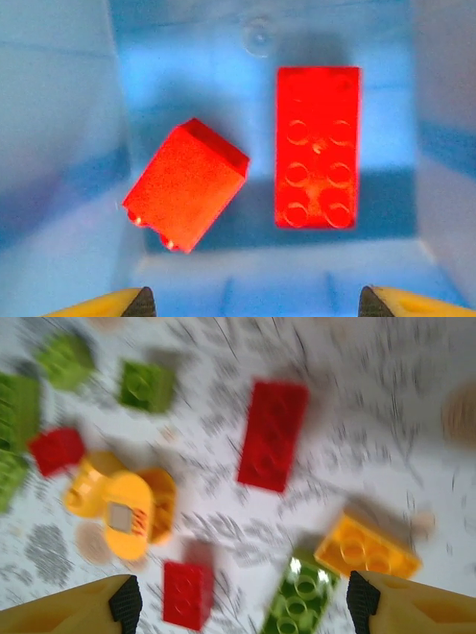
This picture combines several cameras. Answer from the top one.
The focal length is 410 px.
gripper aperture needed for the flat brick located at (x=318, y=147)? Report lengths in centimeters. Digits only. 3.1
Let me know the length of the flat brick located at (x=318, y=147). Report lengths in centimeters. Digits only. 6.1
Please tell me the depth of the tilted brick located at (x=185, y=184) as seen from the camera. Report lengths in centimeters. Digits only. 15.1
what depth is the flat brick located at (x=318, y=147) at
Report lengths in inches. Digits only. 6.1
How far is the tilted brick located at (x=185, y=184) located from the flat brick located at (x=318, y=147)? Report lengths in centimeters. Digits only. 5.2
